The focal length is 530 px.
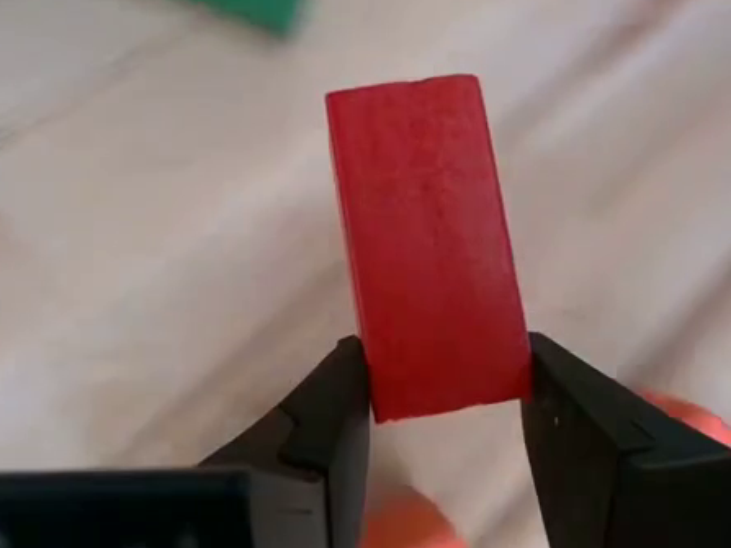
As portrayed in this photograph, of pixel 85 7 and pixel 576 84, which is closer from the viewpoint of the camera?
pixel 85 7

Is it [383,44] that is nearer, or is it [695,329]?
[383,44]

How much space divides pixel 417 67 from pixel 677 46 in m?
0.112

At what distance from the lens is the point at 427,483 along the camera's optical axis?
16.8cm

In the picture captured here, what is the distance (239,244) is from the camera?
0.518 feet

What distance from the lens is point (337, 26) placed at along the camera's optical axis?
0.552 ft

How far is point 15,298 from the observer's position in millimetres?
144

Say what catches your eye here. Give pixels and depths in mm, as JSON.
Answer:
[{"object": "red block", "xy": [421, 233], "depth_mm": 97}]

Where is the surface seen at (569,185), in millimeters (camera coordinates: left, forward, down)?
(-73, 186, -32)

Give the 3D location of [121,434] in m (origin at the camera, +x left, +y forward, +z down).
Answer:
(0.066, 0.149, 0.044)

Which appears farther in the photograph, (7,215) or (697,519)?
(7,215)

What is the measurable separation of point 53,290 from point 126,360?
0.088 feet

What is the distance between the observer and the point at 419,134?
98 millimetres

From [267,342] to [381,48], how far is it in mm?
100

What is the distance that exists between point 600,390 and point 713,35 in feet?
0.663

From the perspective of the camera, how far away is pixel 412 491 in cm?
16.7

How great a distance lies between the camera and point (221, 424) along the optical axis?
6.08 inches

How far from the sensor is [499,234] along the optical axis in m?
0.097
